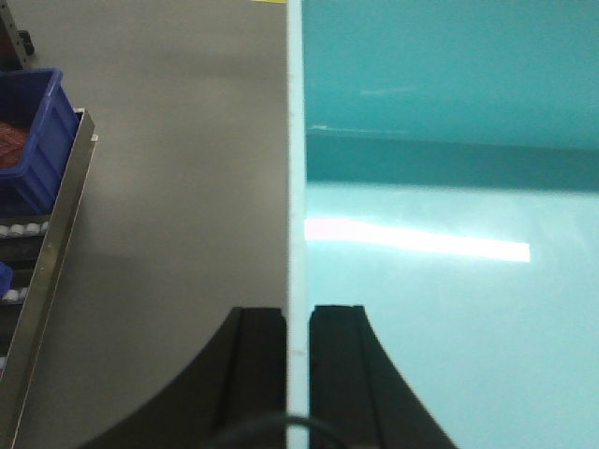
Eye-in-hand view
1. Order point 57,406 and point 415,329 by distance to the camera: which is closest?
Point 415,329.
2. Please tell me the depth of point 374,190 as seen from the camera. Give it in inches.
9.0 inches.
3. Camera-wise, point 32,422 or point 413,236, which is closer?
Point 413,236.
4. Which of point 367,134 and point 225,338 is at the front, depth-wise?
Point 225,338.
